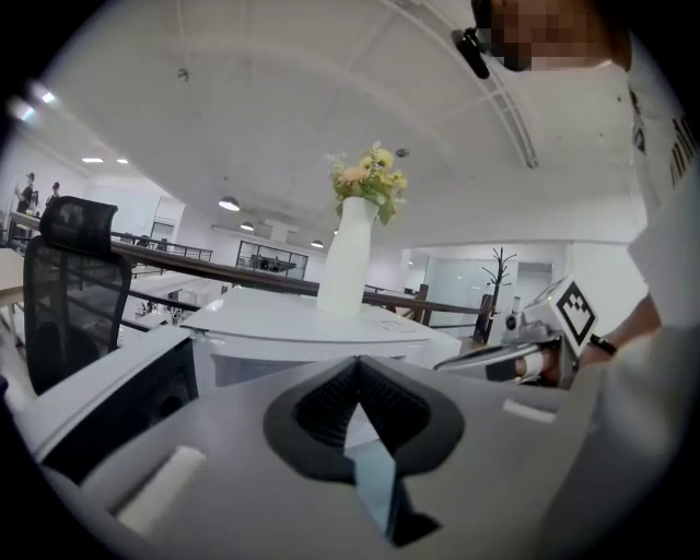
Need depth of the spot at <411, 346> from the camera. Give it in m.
0.258 meters
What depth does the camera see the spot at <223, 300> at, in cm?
22.6 centimeters
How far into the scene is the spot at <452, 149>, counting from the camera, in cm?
209.2 centimeters
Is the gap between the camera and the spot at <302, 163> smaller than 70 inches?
no
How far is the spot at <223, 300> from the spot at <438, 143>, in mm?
3325 millimeters
